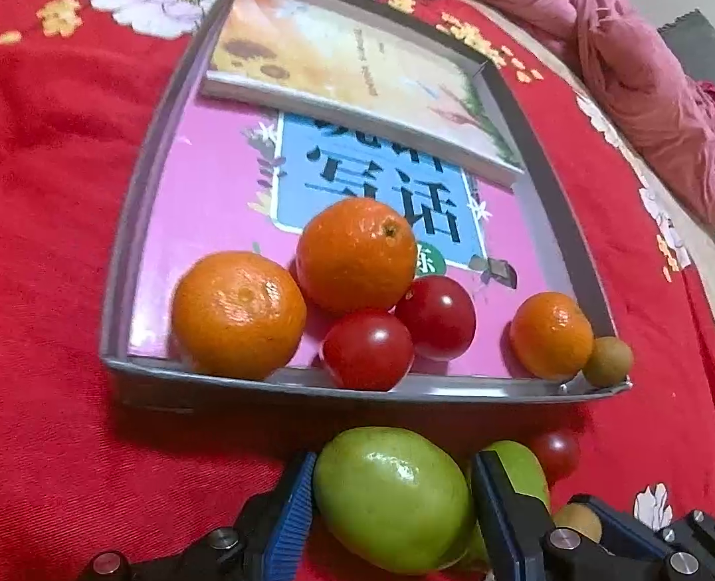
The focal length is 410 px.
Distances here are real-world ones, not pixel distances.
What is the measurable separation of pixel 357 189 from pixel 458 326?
8.3 cm

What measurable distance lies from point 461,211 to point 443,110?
0.280 feet

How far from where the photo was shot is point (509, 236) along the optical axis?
0.233m

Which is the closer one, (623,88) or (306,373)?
(306,373)

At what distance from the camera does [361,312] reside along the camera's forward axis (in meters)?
0.126

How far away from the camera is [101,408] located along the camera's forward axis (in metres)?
0.099

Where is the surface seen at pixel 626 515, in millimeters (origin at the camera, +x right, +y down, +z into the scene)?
(108, 88, 120)

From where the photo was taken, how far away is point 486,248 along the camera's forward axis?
216 millimetres

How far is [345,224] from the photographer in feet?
0.414

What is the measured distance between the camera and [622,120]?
565 millimetres

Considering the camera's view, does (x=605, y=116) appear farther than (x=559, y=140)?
Yes

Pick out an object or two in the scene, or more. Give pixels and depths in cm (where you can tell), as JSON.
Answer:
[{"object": "grey tray", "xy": [341, 387]}, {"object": "red bedspread", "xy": [9, 231]}, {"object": "little brown fruit", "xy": [607, 361], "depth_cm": 16.9}, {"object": "big green fruit", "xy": [395, 497], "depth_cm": 9.4}]

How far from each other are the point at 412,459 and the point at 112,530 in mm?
88

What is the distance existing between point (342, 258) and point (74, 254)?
0.311 feet

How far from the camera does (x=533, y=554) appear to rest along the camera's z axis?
64 mm

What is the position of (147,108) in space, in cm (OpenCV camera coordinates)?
(-9.6, -8.6, 15.7)

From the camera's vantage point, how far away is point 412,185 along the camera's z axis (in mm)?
208
